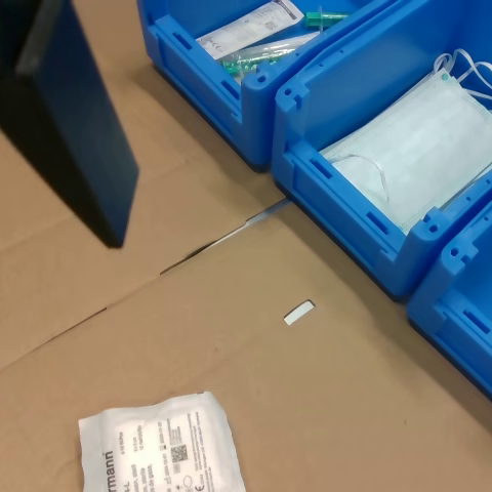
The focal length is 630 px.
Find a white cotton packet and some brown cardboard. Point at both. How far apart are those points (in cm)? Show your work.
White cotton packet: pixel (169, 446), depth ≈ 35.7 cm
Brown cardboard: pixel (340, 400), depth ≈ 43.1 cm
Gap across the image ≈ 9.7 cm
Depth gap = 43.1 − 35.7 = 7.4 cm
Straight-line distance = √(gap across the image² + depth gap²) = √(9.7² + 7.4²) = 12.2 cm
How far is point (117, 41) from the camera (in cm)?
56.6
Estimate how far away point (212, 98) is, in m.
0.50
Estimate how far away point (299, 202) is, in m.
0.52
